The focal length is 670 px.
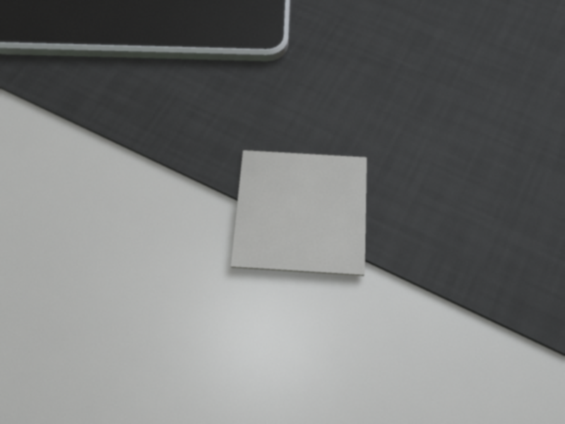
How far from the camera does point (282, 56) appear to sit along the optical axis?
334 millimetres

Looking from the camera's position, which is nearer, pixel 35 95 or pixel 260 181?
pixel 260 181

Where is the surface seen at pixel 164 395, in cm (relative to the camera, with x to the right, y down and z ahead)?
(-4.7, 7.3, 26.7)

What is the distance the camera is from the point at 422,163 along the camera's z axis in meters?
0.308

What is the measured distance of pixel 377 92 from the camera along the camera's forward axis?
1.065ft

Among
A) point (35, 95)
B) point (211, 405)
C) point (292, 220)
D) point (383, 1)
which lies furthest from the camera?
point (383, 1)

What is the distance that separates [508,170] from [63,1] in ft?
0.764

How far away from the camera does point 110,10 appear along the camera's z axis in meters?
0.336

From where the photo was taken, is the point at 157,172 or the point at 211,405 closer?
the point at 211,405

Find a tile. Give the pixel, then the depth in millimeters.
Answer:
(301, 213), 295 millimeters

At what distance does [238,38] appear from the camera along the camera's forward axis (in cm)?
32.8

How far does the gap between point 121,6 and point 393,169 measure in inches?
6.25

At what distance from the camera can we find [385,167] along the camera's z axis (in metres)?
0.307

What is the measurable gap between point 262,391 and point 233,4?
0.622ft

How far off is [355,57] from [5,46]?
0.564ft

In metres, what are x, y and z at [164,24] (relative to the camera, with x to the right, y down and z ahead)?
(-0.059, -0.093, 0.332)

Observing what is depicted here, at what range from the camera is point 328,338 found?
0.908 ft

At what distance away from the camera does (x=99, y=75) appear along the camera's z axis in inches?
12.96
